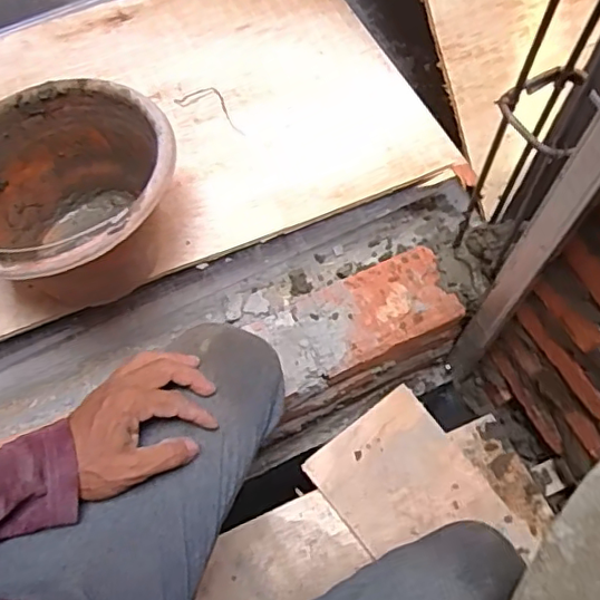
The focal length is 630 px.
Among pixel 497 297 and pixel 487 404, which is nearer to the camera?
pixel 497 297

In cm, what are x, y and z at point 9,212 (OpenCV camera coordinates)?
(-33.9, -10.2, 71.5)

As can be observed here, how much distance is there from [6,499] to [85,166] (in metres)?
0.436

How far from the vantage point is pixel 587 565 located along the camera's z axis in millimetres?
400

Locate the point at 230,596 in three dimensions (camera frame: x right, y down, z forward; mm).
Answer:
(-82, 345, 740)

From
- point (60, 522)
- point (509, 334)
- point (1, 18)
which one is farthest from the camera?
point (1, 18)

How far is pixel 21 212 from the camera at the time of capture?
28.79 inches

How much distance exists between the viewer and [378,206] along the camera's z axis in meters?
0.816

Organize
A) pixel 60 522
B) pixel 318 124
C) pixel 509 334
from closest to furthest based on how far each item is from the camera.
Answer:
pixel 60 522, pixel 509 334, pixel 318 124

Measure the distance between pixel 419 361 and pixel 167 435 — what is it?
17.27 inches

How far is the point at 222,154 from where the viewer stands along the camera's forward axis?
2.764 ft

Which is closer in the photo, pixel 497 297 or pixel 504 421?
pixel 497 297

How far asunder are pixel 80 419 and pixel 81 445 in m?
0.022

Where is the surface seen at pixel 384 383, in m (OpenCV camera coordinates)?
(0.113, 0.112, 0.862)

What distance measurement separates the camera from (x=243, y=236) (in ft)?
2.588

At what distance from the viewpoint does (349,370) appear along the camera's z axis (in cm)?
73.5

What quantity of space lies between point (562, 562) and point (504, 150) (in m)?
0.595

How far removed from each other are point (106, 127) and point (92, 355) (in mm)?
280

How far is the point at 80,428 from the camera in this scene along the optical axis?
1.557 feet

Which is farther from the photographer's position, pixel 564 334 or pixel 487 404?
pixel 487 404

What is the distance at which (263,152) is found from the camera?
0.841m

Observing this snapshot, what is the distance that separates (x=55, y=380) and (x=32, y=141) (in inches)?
11.52

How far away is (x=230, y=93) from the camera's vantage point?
34.82 inches
